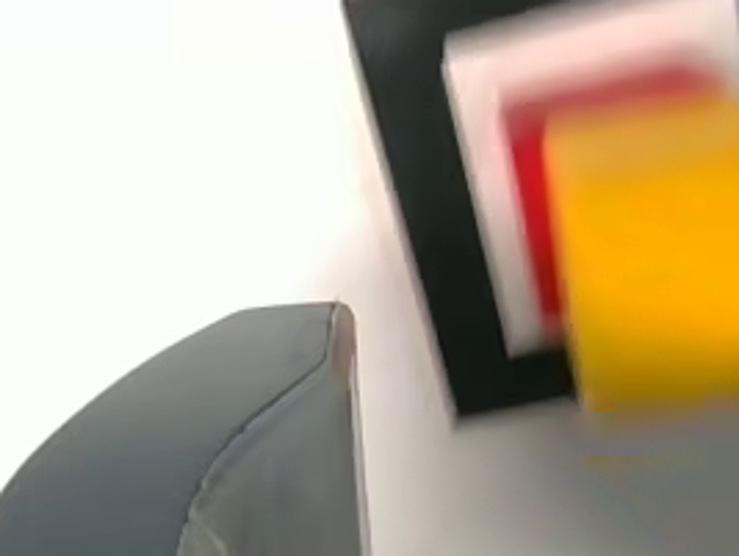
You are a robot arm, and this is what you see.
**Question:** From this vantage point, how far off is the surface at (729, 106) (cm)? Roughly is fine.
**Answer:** 19 centimeters

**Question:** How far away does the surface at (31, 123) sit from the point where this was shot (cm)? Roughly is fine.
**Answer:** 25 centimeters

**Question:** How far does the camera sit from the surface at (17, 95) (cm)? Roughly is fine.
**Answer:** 24 centimeters

